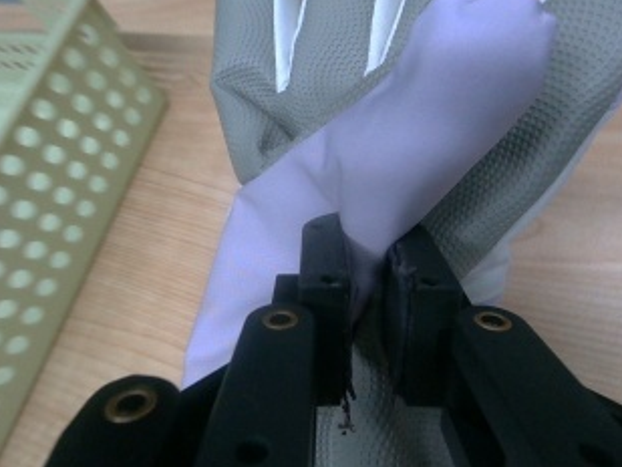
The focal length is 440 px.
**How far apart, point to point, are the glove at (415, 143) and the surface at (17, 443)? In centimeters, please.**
25 centimeters.

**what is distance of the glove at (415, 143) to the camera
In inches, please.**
3 inches.

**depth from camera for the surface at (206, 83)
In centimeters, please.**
28 centimeters.

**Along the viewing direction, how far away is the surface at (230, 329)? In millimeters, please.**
107 millimeters.

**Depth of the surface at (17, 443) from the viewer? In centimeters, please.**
22 centimeters.

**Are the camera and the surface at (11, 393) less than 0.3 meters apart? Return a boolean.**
True

